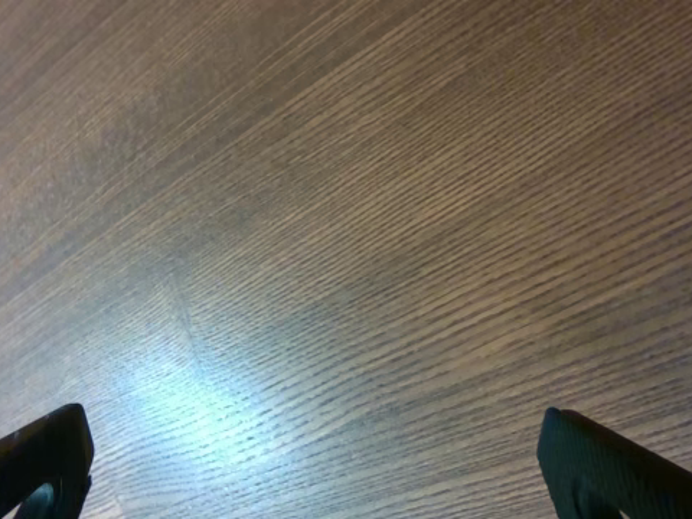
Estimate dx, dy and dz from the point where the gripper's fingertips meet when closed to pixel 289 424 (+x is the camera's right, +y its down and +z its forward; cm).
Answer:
(-2.0, 3.6, 10.3)

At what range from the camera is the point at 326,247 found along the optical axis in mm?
200

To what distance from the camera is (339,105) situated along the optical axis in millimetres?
204

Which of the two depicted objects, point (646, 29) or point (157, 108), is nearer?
point (646, 29)

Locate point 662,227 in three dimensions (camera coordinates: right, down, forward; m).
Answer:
(0.101, -0.010, 0.153)

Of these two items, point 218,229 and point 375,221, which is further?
point 218,229

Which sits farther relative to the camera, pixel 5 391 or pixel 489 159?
pixel 5 391

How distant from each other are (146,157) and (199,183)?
4.2 cm

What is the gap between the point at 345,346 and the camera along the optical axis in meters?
0.19

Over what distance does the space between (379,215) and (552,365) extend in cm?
8.4

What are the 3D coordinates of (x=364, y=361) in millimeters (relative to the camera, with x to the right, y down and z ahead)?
(7, 41, 188)

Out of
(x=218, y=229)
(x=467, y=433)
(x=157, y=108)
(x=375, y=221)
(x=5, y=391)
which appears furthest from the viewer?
(x=5, y=391)

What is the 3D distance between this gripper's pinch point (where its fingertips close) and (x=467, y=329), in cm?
9.3

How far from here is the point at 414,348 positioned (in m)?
0.18

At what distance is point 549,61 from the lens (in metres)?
0.17

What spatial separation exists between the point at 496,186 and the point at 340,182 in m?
0.06

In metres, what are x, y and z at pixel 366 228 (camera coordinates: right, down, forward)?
(0.008, -0.013, 0.193)

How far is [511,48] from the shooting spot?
0.582 ft

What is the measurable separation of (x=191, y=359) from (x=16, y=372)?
5.41 inches

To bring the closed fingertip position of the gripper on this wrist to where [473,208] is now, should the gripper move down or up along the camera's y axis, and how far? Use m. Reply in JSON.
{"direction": "up", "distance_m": 0.054}

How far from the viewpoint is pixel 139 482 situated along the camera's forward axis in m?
0.23

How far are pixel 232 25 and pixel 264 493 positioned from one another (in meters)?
0.22

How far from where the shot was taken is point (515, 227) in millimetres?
171

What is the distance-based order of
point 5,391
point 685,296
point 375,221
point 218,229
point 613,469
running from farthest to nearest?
point 5,391
point 218,229
point 375,221
point 685,296
point 613,469

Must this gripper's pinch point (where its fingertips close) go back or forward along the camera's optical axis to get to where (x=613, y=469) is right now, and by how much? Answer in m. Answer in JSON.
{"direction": "back", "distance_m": 0.020}

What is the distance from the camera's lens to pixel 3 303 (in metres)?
0.29

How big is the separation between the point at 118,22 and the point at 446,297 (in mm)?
248
